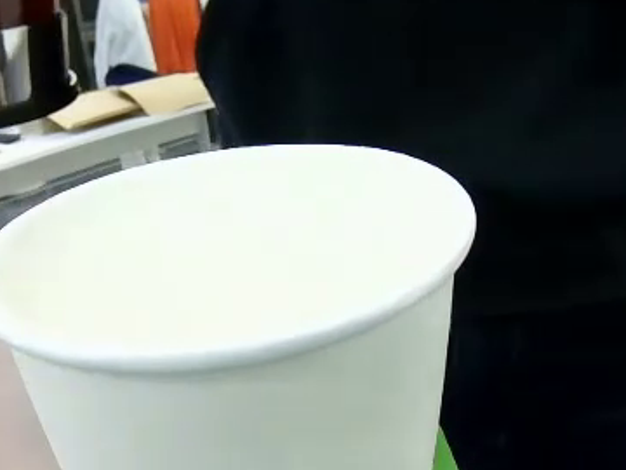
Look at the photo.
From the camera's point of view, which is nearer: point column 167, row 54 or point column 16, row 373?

Point column 16, row 373.

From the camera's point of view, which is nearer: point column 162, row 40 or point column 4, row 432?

Point column 4, row 432.

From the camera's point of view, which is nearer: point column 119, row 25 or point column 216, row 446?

Point column 216, row 446.

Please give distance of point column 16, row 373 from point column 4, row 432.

I get 0.09 m.

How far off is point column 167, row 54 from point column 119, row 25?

I get 0.79 m.

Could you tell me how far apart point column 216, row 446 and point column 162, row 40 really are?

Straight line: 4.36 m.

